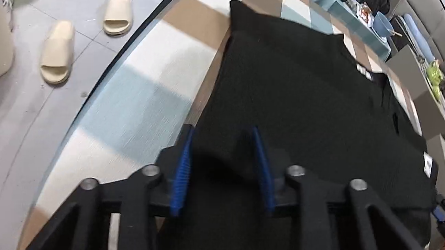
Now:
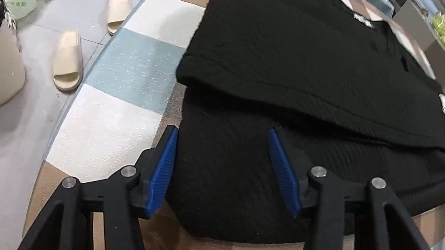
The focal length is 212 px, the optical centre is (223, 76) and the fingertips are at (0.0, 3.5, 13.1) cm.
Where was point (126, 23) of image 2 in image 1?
[129, 55]
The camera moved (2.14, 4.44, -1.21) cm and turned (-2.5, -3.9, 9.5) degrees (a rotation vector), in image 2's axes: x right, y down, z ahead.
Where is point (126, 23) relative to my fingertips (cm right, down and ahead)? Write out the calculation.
In image 1: (129, 55)
Lens distortion: too large to triangulate
Depth ~ 20.5 cm
Right of the camera ~ -10.5 cm
Down from the camera ~ -5.6 cm
Offset = (right, down, depth) - fingertips = (-10.5, -5.6, 20.5) - (0.0, 3.5, 13.1) = (-10.5, -9.1, 7.4) cm
Would the fingertips close on that exact spot? no
